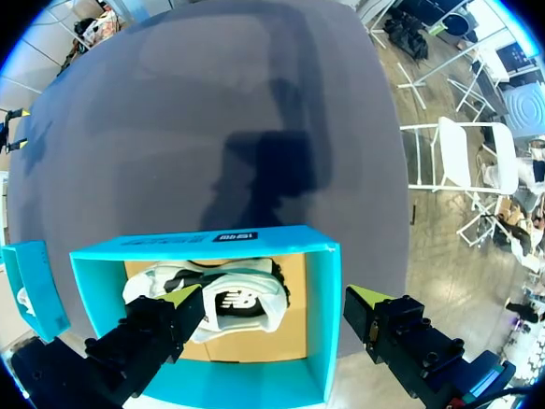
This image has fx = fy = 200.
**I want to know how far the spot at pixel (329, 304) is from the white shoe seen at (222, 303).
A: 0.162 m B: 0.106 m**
A

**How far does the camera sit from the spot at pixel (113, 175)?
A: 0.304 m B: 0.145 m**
A

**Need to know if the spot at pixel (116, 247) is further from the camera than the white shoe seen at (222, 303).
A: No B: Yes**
A

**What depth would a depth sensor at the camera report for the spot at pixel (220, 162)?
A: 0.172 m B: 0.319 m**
B

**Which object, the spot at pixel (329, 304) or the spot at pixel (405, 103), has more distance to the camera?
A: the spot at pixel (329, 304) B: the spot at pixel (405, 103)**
B

